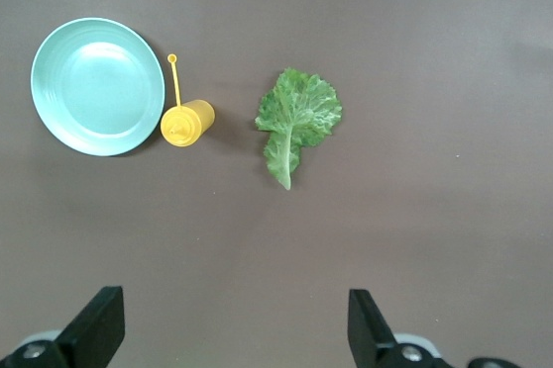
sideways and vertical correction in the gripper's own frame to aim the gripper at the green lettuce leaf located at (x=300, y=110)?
It's 6.7 centimeters right and 8.4 centimeters up in the gripper's frame.

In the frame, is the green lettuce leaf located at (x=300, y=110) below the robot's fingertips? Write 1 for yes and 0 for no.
0.

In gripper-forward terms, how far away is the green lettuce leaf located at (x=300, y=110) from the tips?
The green lettuce leaf located at (x=300, y=110): 41.0 centimeters.

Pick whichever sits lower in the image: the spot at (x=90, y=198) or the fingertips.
The fingertips are lower in the image.

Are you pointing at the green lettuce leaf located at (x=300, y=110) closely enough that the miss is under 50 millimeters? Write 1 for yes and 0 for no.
0

